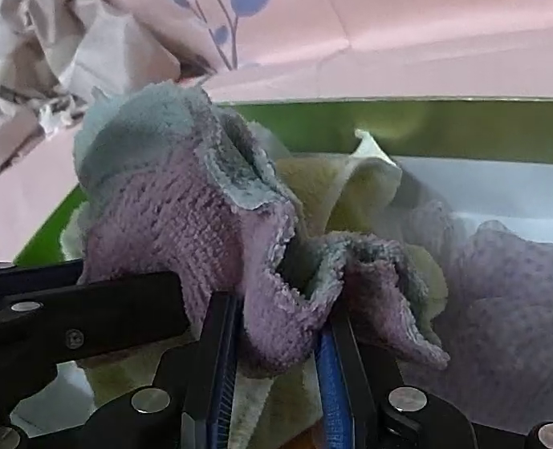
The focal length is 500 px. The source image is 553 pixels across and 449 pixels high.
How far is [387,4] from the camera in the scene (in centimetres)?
39.9

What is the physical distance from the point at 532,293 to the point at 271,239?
100mm

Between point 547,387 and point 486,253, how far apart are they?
0.054m

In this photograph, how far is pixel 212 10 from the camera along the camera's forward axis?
0.463m

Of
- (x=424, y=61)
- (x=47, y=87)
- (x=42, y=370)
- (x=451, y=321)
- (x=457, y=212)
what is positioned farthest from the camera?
(x=47, y=87)

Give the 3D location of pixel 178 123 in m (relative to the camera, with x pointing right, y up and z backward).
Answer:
(-0.024, 0.024, -0.118)

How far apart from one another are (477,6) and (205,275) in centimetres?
37.3

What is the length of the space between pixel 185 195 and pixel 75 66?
431mm

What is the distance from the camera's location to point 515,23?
0.362 metres

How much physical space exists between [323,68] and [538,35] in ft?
0.588

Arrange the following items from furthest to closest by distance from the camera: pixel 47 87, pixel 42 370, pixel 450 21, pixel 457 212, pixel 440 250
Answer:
pixel 47 87 > pixel 450 21 > pixel 457 212 > pixel 440 250 > pixel 42 370

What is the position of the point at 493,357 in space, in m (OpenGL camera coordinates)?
(0.069, -0.044, -0.144)

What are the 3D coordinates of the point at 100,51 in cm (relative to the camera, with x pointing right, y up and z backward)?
(-17.3, 16.7, -44.2)

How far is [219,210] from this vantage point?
11.2cm

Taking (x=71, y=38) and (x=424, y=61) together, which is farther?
(x=71, y=38)

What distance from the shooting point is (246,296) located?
109 millimetres

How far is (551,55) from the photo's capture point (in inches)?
11.60

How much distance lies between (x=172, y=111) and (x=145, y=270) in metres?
0.040

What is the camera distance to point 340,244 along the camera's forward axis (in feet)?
0.374

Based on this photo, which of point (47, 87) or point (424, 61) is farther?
point (47, 87)

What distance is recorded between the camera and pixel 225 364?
3.71 inches

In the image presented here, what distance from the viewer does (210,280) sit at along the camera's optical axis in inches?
4.51

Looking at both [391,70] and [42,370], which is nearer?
[42,370]
